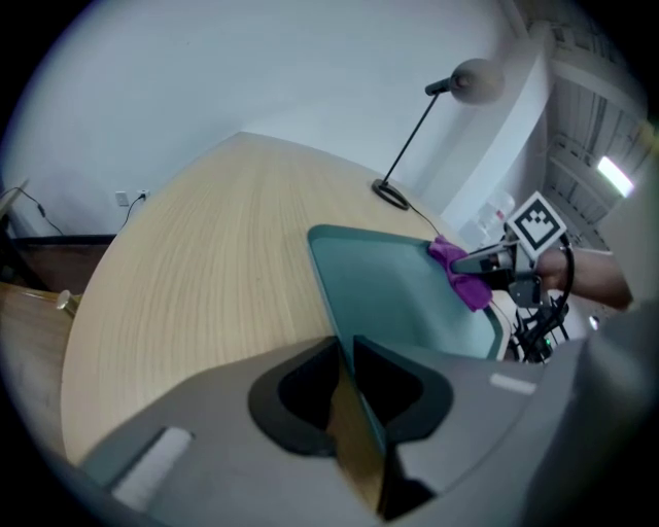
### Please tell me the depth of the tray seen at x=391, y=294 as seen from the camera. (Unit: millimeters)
That's 167 mm.

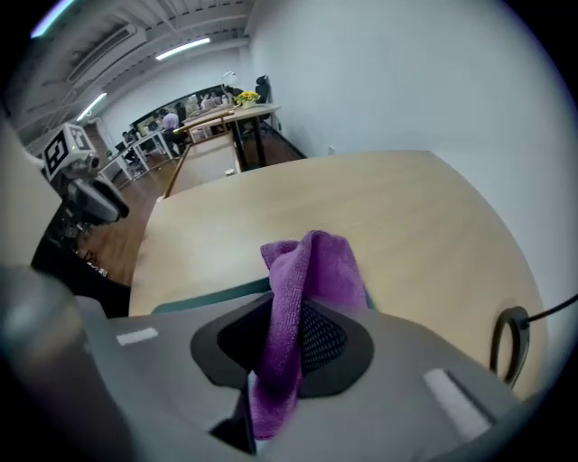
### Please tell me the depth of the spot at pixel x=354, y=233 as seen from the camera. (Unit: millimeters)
That's 175 mm.

